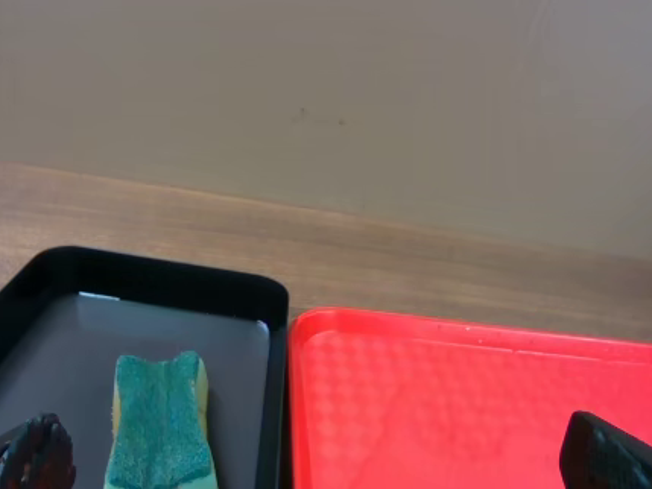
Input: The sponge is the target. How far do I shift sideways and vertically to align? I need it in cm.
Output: Left by 7.6 centimeters / down by 12.5 centimeters
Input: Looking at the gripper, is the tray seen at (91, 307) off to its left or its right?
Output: Left
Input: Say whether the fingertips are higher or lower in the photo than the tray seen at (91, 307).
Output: Lower
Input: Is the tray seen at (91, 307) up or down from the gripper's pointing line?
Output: Down
